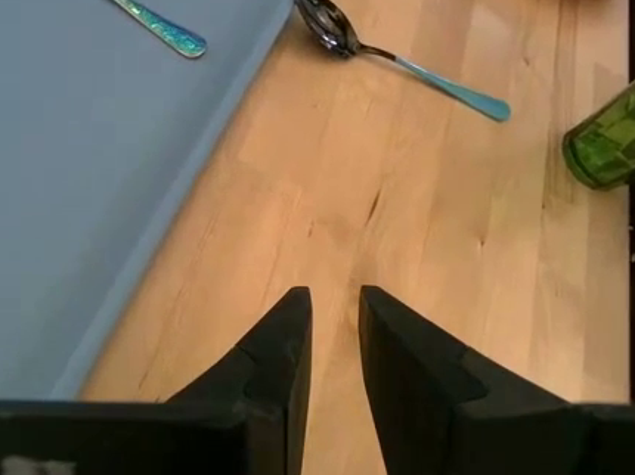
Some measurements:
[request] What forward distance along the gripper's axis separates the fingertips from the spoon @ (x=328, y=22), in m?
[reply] approximately 0.286 metres
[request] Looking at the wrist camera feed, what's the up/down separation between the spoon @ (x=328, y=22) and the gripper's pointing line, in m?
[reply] 0.076 metres up
